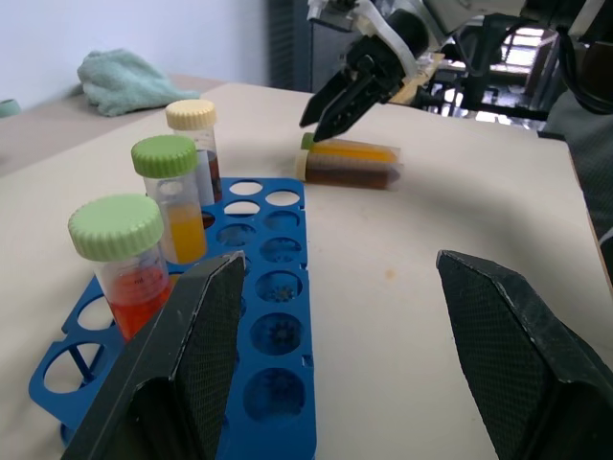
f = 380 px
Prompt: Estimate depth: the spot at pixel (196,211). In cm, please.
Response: Somewhere near 22.5 centimeters.

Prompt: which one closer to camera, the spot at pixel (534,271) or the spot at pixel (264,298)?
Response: The spot at pixel (264,298) is nearer the lens.

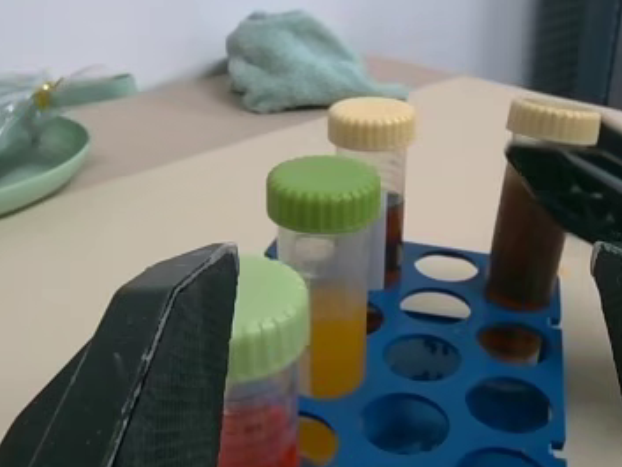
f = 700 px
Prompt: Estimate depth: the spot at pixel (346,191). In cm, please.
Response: Somewhere near 19.7 centimeters.

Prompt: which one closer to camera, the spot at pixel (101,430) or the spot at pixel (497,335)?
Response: The spot at pixel (101,430) is nearer the lens.

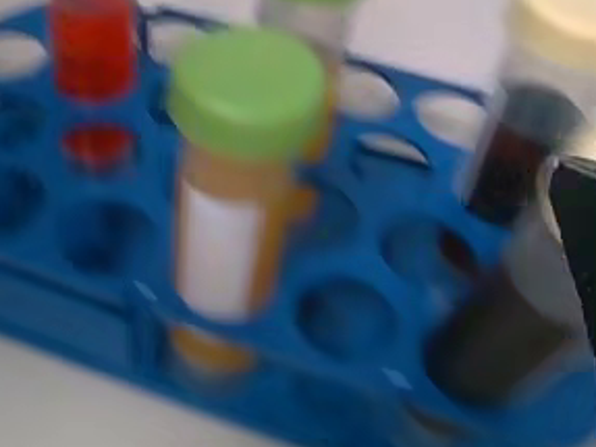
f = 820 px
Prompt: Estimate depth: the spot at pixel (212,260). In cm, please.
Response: Somewhere near 20.8 centimeters.

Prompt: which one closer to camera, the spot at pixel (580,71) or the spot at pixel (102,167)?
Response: The spot at pixel (580,71) is nearer the lens.

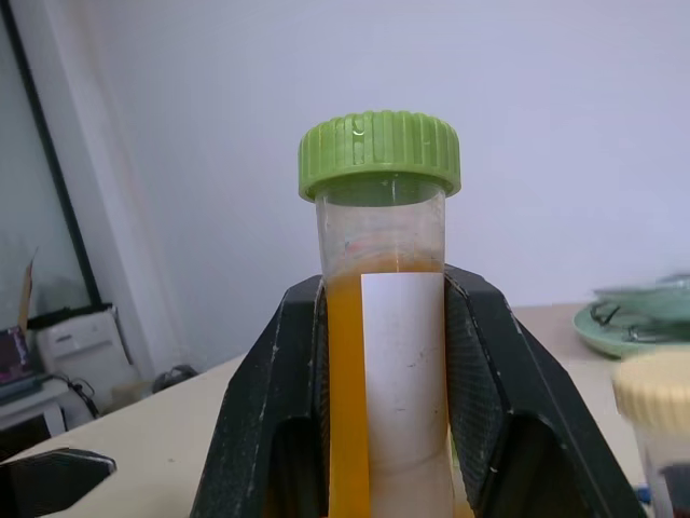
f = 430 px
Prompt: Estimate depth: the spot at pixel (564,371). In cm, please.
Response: Somewhere near 6.3 centimeters.

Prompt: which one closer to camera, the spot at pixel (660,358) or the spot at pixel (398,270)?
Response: The spot at pixel (398,270) is nearer the lens.

